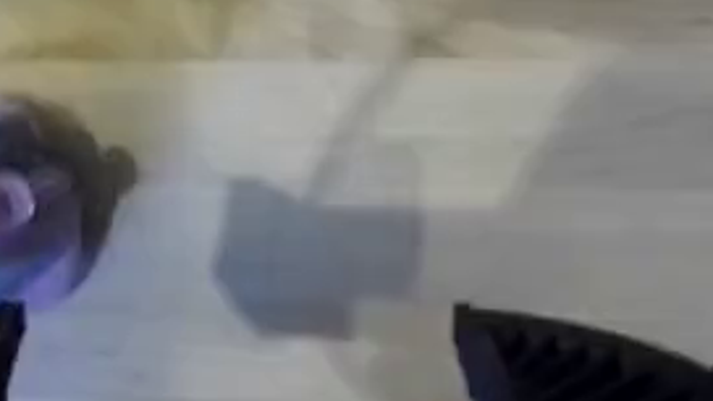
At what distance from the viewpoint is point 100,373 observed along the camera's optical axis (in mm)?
369

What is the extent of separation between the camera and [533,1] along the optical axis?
0.340 metres

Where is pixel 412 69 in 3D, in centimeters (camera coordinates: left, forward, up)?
(-1.9, 34.6, 4.6)

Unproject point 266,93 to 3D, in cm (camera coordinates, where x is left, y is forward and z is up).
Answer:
(3.4, 35.2, 3.9)

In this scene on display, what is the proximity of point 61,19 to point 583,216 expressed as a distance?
0.670ft

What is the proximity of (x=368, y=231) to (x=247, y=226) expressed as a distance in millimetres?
45

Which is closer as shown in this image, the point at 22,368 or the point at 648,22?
the point at 648,22

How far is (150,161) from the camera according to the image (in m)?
0.359

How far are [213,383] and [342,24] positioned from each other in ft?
0.470

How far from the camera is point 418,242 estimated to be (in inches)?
13.83

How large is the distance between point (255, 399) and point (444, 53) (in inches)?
5.74

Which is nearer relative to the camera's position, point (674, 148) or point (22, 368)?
point (674, 148)

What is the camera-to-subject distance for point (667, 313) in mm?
345

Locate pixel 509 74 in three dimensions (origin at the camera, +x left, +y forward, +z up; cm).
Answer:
(-5.2, 34.3, 4.3)

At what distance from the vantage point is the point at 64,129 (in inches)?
14.22

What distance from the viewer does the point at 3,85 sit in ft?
1.188

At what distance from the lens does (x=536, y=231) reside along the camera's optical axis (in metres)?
0.347

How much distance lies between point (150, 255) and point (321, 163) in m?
0.075

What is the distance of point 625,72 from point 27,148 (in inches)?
8.05

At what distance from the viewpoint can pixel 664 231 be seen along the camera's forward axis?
1.123 ft
